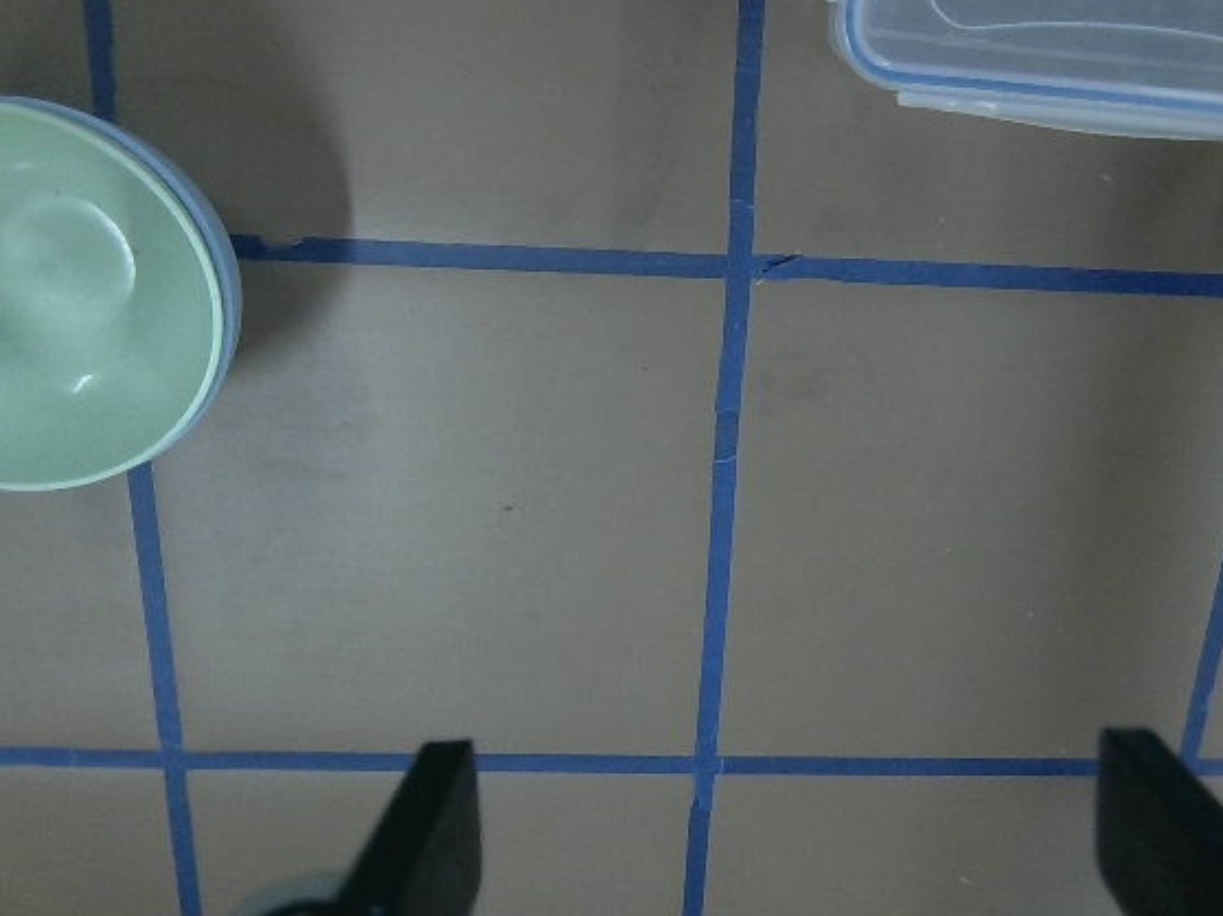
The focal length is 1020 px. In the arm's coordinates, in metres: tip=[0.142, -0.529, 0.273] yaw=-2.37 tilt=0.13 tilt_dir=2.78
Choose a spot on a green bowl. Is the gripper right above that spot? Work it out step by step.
Green bowl: pixel (119, 275)
Going straight down, the gripper lands at: (698, 381)
Gap right in the image ≈ -0.225 m
Gap up in the image ≈ 0.054 m
Image right, in the arm's axes = (cos(yaw), sin(yaw)) = (cos(-2.37), sin(-2.37)) = (-0.717, -0.697)
Image up, in the arm's axes = (-sin(yaw), cos(yaw)) = (0.697, -0.717)
Move = gap right · image right + gap up · image up = -0.225 · (-0.717, -0.697) + 0.054 · (0.697, -0.717) = (0.199, 0.118) m
Target = tip + move = (0.142, -0.529) + (0.199, 0.118) = (0.341, -0.411) m
Distance to move = √(0.199² + 0.118²) = 0.231 m
Lined up (within 0.02 m)? 0.231 ≥ 0.02, so no
